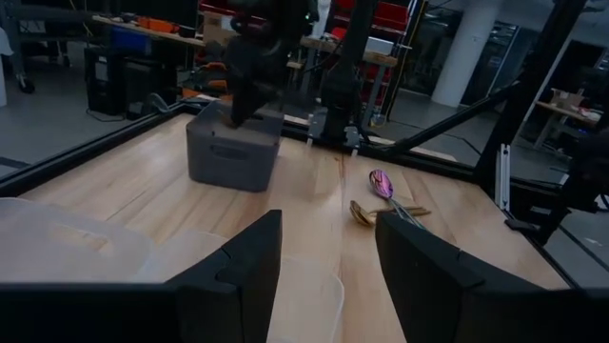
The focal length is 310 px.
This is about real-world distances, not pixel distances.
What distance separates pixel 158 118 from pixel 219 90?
7.562 feet

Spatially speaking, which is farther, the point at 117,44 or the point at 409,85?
the point at 409,85

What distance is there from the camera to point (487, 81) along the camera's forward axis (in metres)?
4.720

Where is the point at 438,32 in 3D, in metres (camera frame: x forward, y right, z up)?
(4.658, 2.005, 2.162)

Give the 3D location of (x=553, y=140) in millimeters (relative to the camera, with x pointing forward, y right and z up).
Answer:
(4084, 3307, 461)

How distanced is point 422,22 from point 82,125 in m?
4.627

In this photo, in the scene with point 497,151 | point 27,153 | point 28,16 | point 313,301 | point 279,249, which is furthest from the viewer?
point 28,16

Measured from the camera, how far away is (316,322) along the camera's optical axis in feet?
0.950

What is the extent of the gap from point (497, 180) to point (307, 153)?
42.7cm

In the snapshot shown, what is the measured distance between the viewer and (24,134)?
90.04 inches

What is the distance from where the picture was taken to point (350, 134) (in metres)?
0.738

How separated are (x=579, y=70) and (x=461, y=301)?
5.590 m

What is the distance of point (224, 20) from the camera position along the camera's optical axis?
9.004 feet

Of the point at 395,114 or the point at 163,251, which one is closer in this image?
the point at 163,251

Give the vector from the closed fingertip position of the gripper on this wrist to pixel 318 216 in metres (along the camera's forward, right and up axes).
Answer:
(0.348, 0.007, -0.043)

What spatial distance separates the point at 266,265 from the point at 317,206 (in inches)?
15.95

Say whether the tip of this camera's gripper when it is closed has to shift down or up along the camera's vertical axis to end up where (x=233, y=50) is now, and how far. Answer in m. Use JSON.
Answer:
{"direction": "up", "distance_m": 0.187}

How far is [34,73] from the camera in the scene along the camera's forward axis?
139.86 inches

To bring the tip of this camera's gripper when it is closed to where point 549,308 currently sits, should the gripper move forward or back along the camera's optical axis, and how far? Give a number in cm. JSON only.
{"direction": "back", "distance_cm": 6.8}

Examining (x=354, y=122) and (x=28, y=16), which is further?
(x=28, y=16)

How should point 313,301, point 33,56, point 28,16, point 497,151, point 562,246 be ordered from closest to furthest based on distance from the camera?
point 313,301 → point 497,151 → point 562,246 → point 28,16 → point 33,56

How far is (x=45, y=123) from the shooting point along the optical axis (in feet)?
8.304

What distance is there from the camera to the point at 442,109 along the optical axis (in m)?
4.988

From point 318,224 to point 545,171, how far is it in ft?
12.954

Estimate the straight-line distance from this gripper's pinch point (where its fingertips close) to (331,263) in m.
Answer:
0.276

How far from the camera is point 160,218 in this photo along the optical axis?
1.230 ft

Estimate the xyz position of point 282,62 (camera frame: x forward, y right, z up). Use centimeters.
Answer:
(44.3, -3.5, 16.2)
